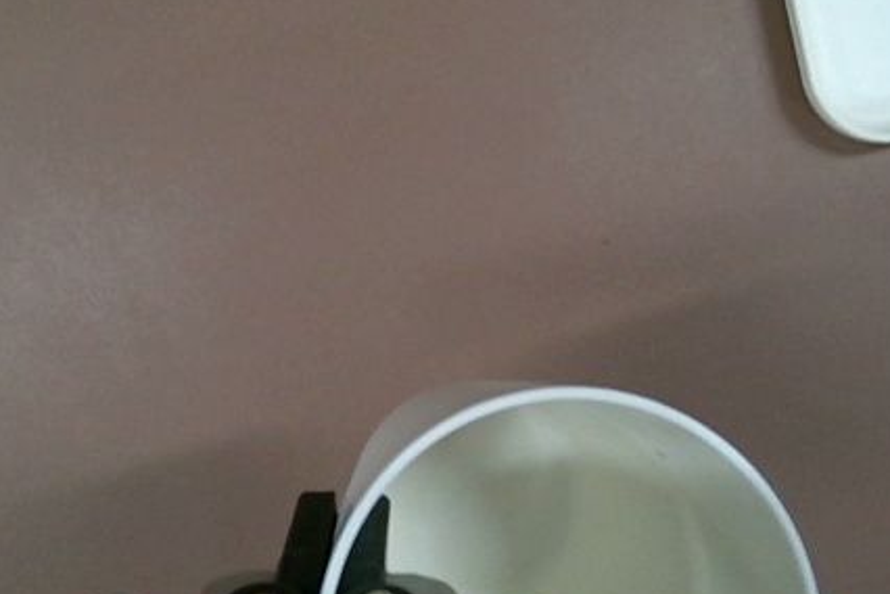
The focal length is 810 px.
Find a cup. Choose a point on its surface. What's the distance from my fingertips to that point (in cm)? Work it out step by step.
Where the fingertips would meet: at (340, 570), depth ≈ 16.4 cm
Cup: at (590, 505), depth ≈ 19.1 cm
Ahead = object depth - fingertip depth = 19.1 - 16.4 = 2.7 cm
Right of the fingertips ≈ 5.7 cm
Down from the fingertips ≈ -0.6 cm
Total distance = √(ahead² + right² + down²) = √(2.7² + 5.7² + (-0.6)²) = 6.3 cm
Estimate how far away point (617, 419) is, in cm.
17.5
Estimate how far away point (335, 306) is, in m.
0.338
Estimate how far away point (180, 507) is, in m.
0.336
